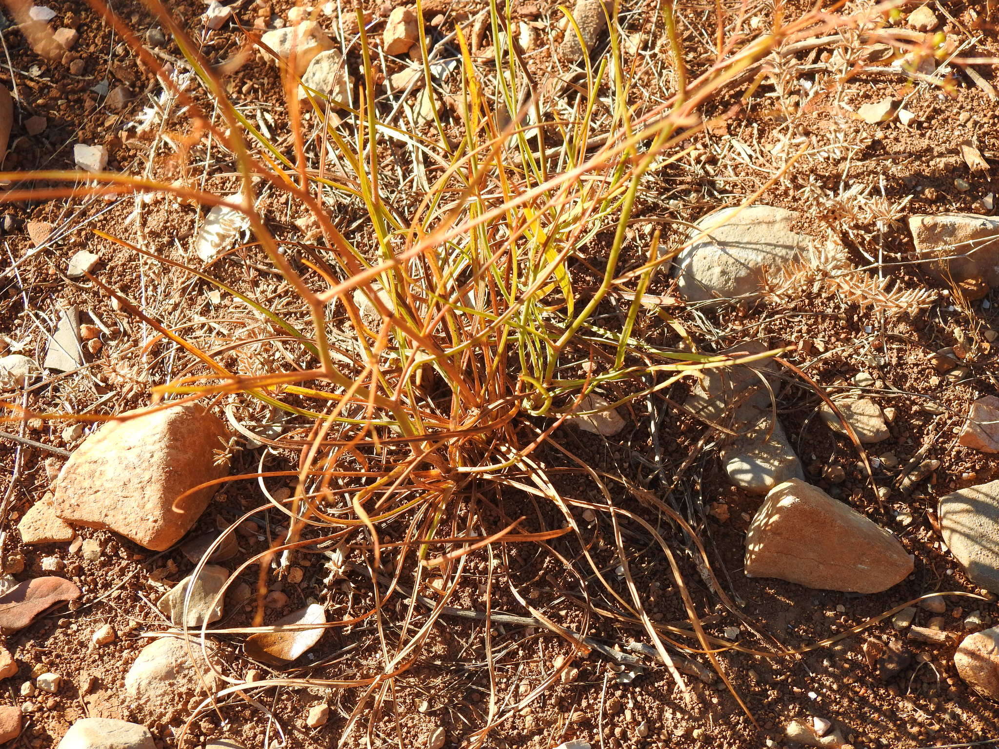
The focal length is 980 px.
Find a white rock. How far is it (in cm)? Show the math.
Location: (737, 252)
Endpoints: (678, 282), (797, 217)
Span in pixels = sqrt((797 - 678)^2 + (282 - 217)^2) = 136 px
Real span ≈ 7.0 cm
Distance from the camera = focal length * real span / span in pixels = 980 * 7.0 / 136 = 50.4 cm
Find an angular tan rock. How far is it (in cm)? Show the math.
Location: (144, 475)
Endpoints: (58, 513), (228, 438)
Span in pixels = sqrt((228 - 58)^2 + (513 - 438)^2) = 186 px
Real span ≈ 9.0 cm
Distance from the camera = focal length * real span / span in pixels = 980 * 9.0 / 186 = 47.4 cm
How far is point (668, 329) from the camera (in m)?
0.502
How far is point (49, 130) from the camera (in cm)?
60.9
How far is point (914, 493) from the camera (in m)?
0.475
